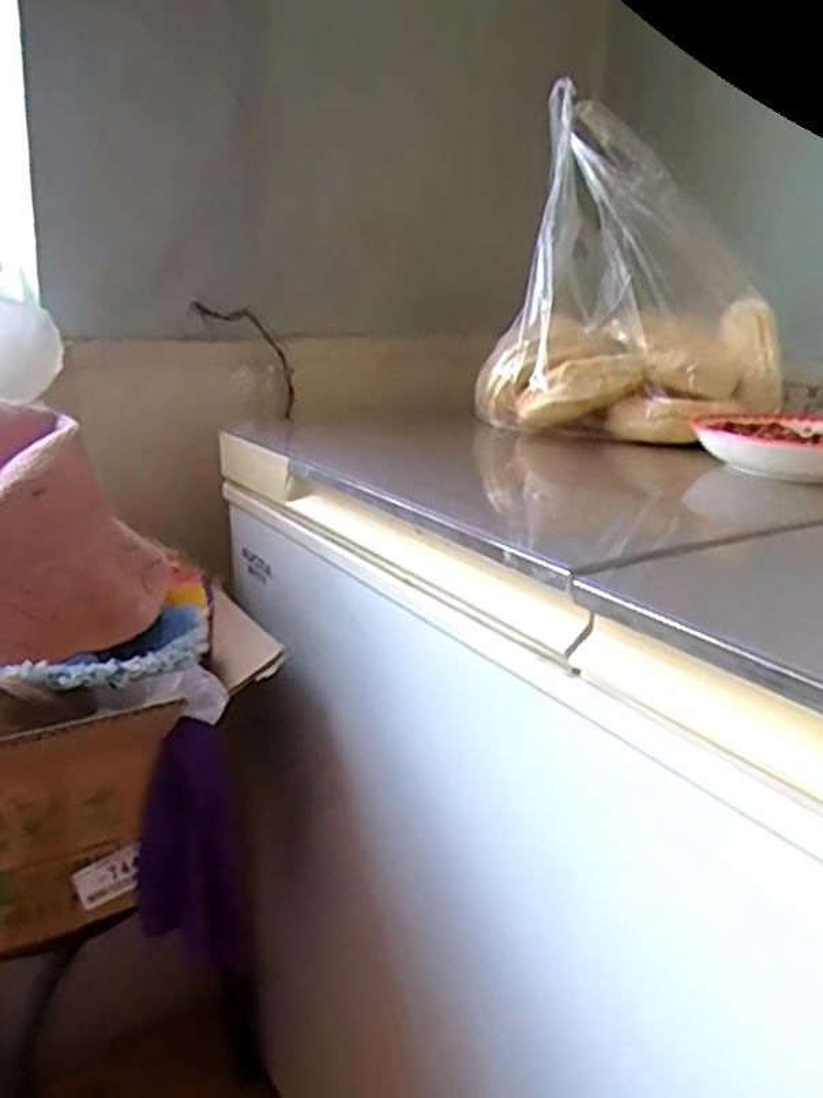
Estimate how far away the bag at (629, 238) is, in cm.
81.4
